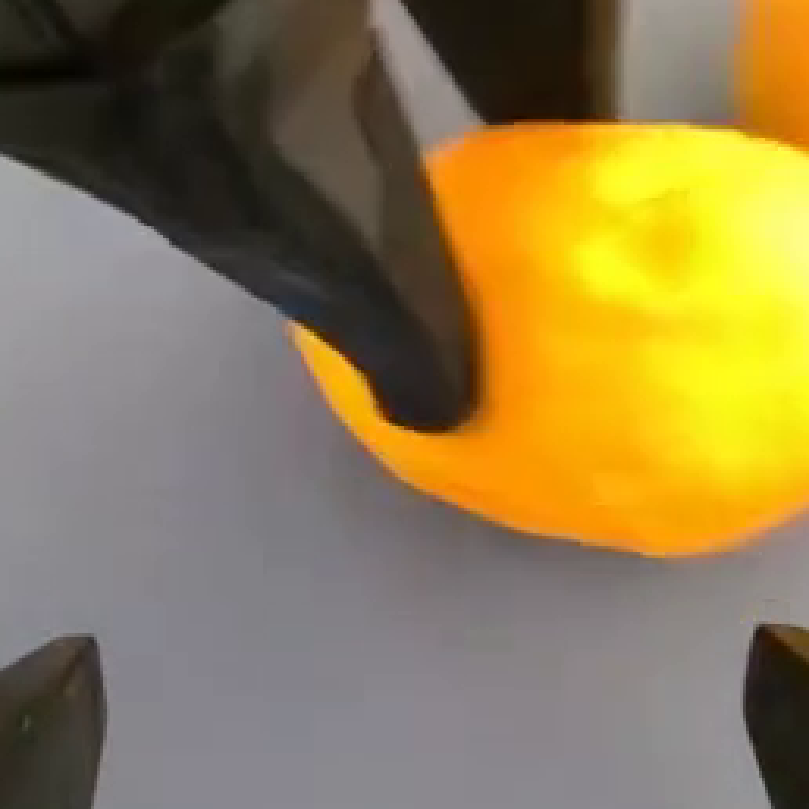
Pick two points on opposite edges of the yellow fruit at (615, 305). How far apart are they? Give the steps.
Actual size ≈ 5.0 cm
Edges: (573, 537), (648, 127)
Size in the image = sqrt((648 - 573)^2 + (537 - 127)^2) = 417 px
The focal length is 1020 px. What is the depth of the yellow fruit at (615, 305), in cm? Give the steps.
Distance from the camera = focal length * actual size / size in the image = 1020 * 5.0 / 417 = 12.2 cm
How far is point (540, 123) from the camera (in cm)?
13.3
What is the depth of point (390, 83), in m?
0.088
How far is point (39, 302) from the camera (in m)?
0.166
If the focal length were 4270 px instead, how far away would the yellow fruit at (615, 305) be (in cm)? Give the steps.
Distance from the camera = focal length * actual size / size in the image = 4270 * 5.0 / 417 = 51.2 cm
